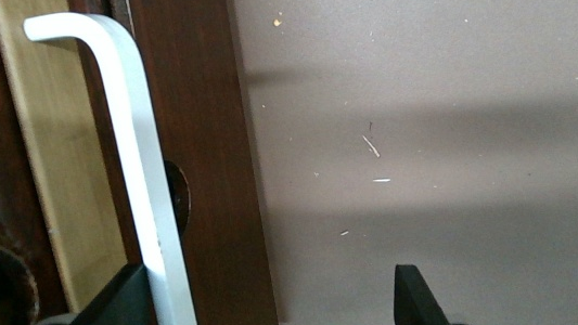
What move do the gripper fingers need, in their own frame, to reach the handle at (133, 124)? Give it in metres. 0.04m left, 0.06m up and 0.03m back
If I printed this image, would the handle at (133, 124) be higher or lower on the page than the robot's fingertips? higher
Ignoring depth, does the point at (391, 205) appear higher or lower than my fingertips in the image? higher
